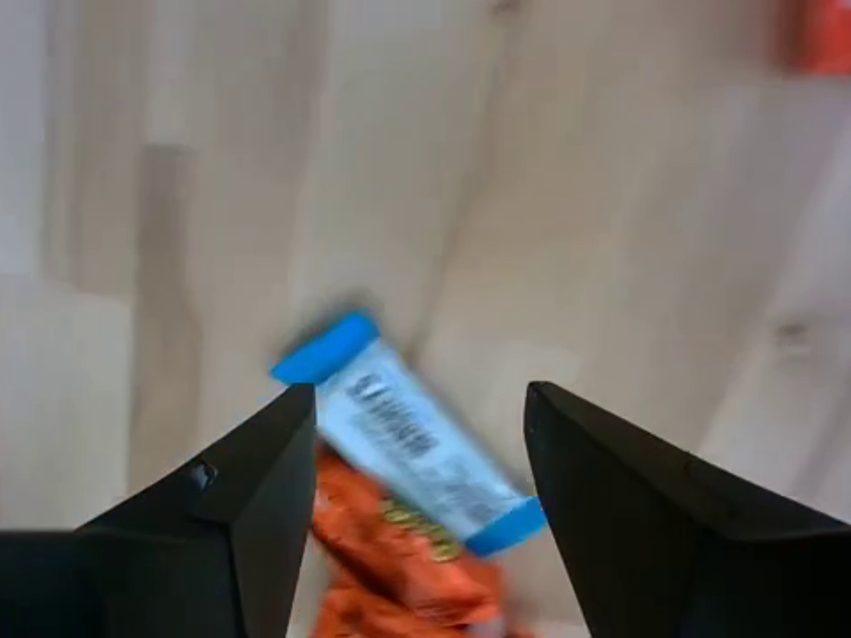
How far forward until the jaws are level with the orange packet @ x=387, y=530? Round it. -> Estimated 4 cm.
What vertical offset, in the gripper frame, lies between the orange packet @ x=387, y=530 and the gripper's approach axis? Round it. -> A correction of 7 cm down.
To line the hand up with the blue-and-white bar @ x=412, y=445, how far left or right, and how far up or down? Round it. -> It needs 0 cm left and 4 cm down.
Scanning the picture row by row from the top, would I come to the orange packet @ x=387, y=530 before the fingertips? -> No.
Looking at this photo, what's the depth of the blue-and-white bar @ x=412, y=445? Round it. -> About 17 cm from the camera.
